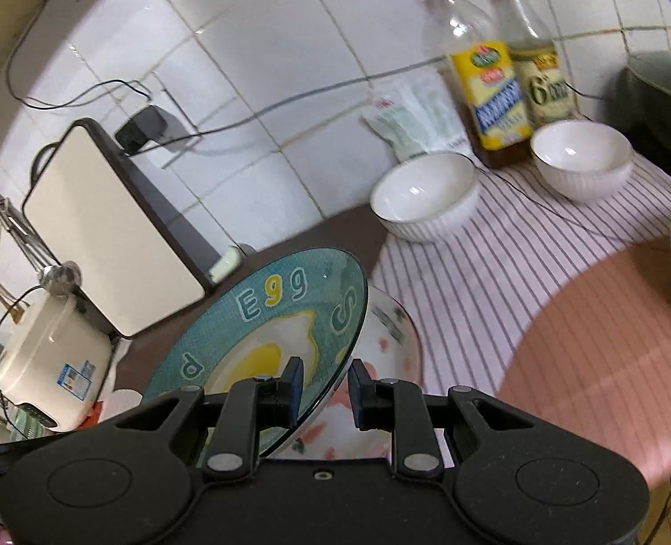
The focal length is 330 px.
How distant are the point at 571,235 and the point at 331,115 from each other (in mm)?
324

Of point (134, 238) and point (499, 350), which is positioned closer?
point (499, 350)

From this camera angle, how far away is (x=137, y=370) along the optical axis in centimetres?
48.3

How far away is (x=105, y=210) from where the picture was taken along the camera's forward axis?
0.427 m

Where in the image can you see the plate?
(261,335)

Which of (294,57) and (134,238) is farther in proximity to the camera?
(134,238)

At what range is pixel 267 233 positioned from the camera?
52.6 cm

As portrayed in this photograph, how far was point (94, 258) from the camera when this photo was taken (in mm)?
477

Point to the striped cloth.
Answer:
[507,268]

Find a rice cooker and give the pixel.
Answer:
(51, 362)

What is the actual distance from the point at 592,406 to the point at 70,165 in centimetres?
68.6

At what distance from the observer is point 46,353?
0.417 metres

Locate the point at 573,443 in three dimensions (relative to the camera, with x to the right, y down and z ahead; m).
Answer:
(0.054, 0.037, 0.052)

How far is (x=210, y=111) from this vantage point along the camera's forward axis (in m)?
0.389

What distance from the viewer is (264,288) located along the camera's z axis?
0.249m

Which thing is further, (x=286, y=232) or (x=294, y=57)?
(x=286, y=232)

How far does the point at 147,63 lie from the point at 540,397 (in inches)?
22.01

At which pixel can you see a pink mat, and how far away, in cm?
(596, 331), 19.6 cm

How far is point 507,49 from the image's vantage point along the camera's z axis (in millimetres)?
305

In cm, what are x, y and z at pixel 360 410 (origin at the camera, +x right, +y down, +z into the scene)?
(0.8, 4.1, 9.4)

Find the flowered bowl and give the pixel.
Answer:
(391, 340)

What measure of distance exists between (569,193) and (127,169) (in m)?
0.576
